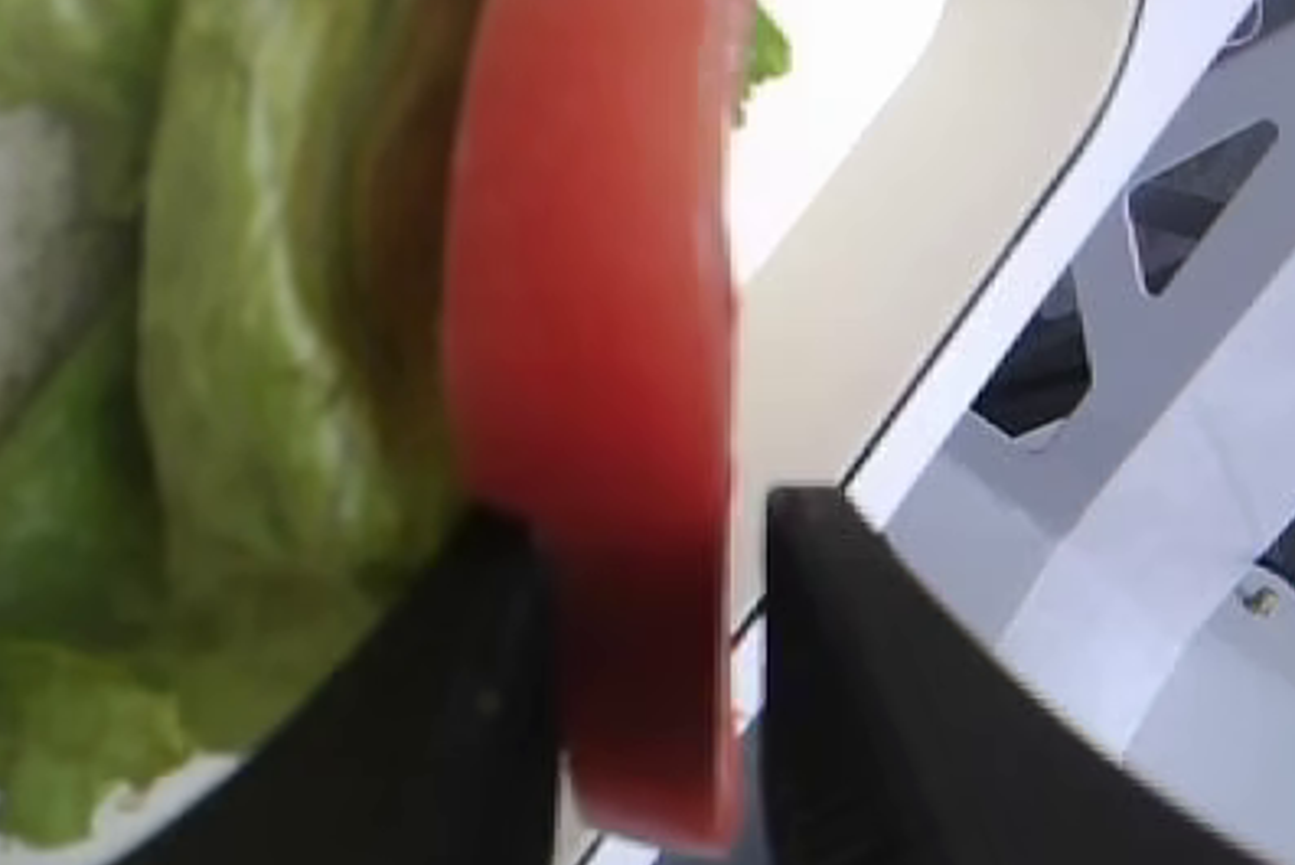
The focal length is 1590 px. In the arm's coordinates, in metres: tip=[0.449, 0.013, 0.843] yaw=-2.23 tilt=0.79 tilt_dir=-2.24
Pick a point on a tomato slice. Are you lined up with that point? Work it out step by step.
Tomato slice: pixel (605, 181)
Where the gripper would land if lowered straight down: (263, 372)
Offset right in the image ~ -0.010 m (measured parallel to the ground, though from here the point appears right of the landing spot)
Offset up in the image ~ 0.038 m
Image right, in the arm's axes = (cos(yaw), sin(yaw)) = (cos(-2.23), sin(-2.23)) = (-0.612, -0.790)
Image up, in the arm's axes = (-sin(yaw), cos(yaw)) = (0.790, -0.612)
Move = offset right * image right + offset up * image up = -0.010 * (-0.612, -0.790) + 0.038 * (0.790, -0.612) = (0.036, -0.015) m
Goal = tip + move = (0.449, 0.013) + (0.036, -0.015) = (0.485, -0.002) m
Length of the move = sqrt(0.036**2 + (-0.015)**2) = 0.039 m
Lined up (within 0.02 m)? 0.039 >= 0.02, so no
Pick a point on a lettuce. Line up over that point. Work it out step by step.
Lettuce: pixel (229, 181)
Where the gripper would land if lowered straight down: (263, 372)
Offset right in the image ~ -0.023 m
Offset up in the image ~ 0.035 m
Image right, in the arm's axes = (cos(yaw), sin(yaw)) = (cos(-2.23), sin(-2.23)) = (-0.612, -0.790)
Image up, in the arm's axes = (-sin(yaw), cos(yaw)) = (0.790, -0.612)
Move = offset right * image right + offset up * image up = -0.023 * (-0.612, -0.790) + 0.035 * (0.790, -0.612) = (0.042, -0.003) m
Goal = tip + move = (0.449, 0.013) + (0.042, -0.003) = (0.491, 0.010) m
Length of the move = sqrt(0.042**2 + (-0.003)**2) = 0.042 m
Lined up to begin with (within 0.02 m)? 0.042 >= 0.02, so no
